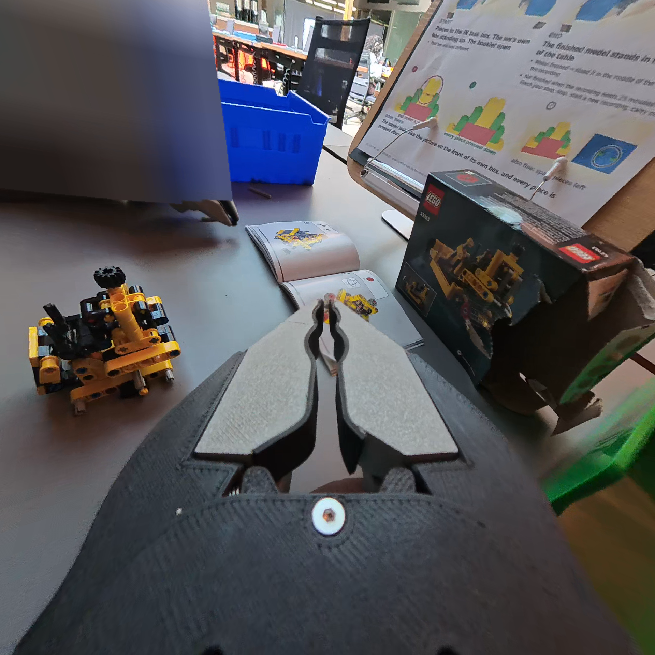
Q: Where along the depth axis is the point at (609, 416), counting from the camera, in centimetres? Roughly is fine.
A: 24 cm
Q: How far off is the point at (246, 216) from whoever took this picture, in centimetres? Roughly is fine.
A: 37 cm
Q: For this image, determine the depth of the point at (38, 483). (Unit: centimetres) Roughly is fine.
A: 14 cm
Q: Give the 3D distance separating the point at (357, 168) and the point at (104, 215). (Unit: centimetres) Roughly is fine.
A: 32 cm
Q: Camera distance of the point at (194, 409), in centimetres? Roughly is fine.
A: 7 cm
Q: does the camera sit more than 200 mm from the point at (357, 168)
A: Yes
